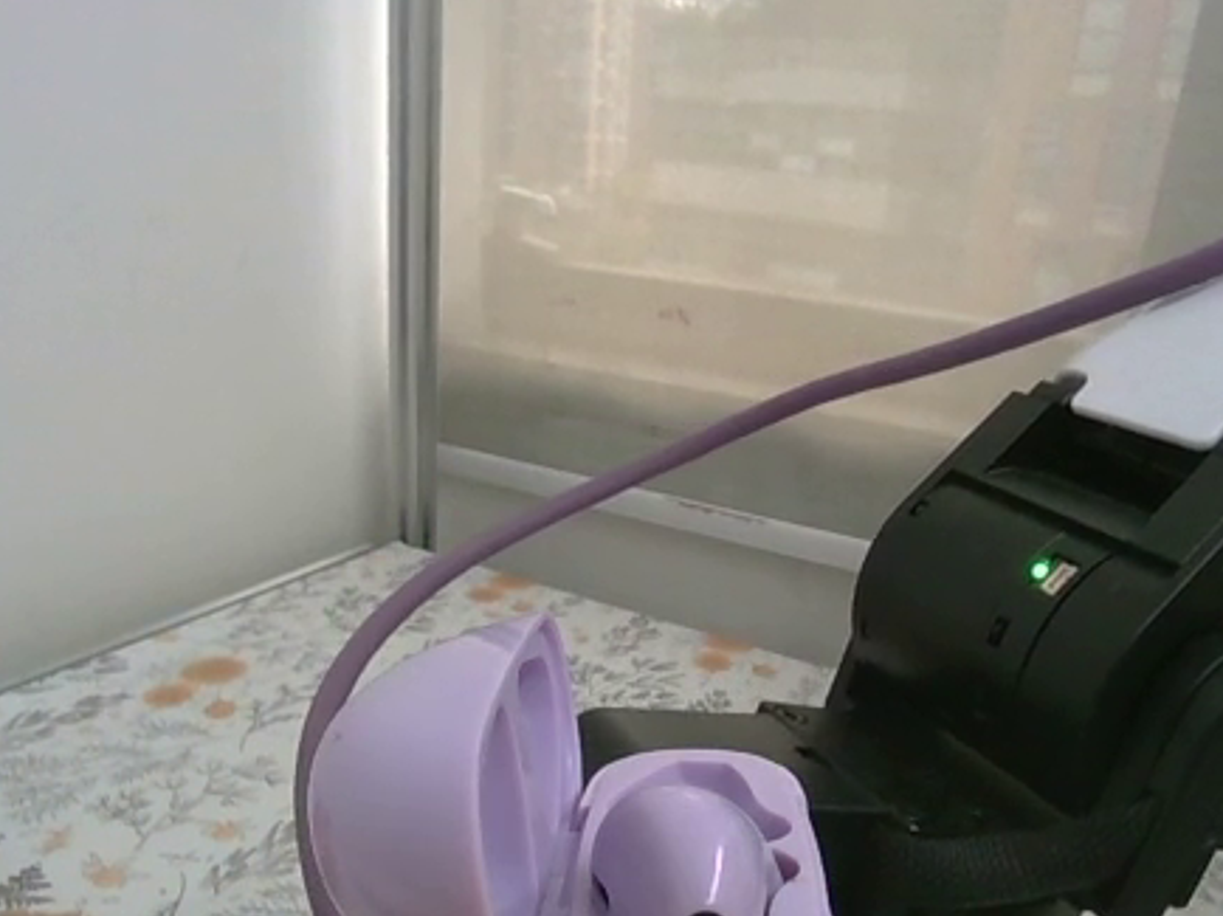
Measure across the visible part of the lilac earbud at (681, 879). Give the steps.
Physical span ≈ 1.3 cm
Opposite edges: (595, 848), (765, 909)
Apparent span = √((765 - 595)² + (909 - 848)²) = 181 px
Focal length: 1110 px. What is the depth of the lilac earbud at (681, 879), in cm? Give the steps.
Depth = focal length · physical span / apparent span = 1110 · 1.3 / 181 = 8.0 cm
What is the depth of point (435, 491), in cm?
102.1
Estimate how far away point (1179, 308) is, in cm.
23.4
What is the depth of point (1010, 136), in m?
0.760
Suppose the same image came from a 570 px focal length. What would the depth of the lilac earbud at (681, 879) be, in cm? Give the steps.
Depth = focal length · physical span / apparent span = 570 · 1.3 / 181 = 4.1 cm
